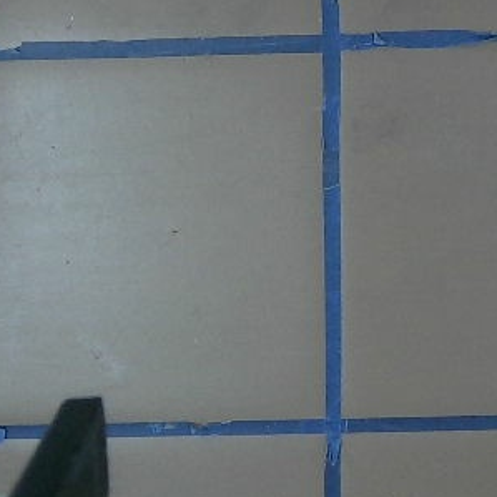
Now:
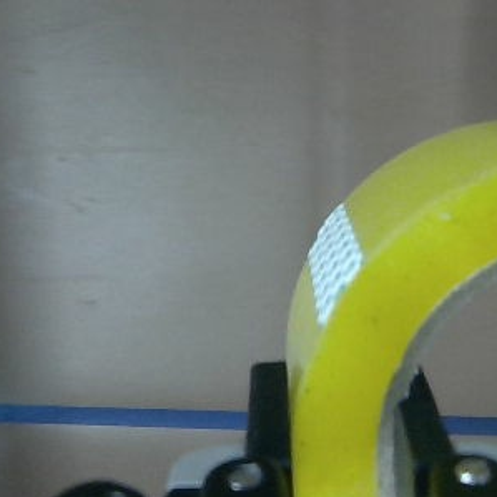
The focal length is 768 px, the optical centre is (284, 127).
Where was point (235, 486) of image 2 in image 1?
on the gripper
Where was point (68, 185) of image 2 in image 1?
out of view
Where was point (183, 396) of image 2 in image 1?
out of view
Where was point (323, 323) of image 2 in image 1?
moved
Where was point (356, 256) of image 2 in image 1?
moved
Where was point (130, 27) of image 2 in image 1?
out of view
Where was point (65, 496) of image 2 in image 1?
on the gripper
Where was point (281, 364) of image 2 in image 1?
on the gripper
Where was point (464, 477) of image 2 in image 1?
on the gripper
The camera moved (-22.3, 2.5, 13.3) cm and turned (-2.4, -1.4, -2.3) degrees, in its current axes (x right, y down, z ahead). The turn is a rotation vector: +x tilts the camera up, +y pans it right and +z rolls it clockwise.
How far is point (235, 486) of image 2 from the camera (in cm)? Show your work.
In image 1: it moves with the camera, so can't triangulate
Estimated depth ≈ 11.0 cm
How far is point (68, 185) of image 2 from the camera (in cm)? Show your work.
In image 1: out of view, so can't triangulate
Estimated depth ≈ 33.5 cm
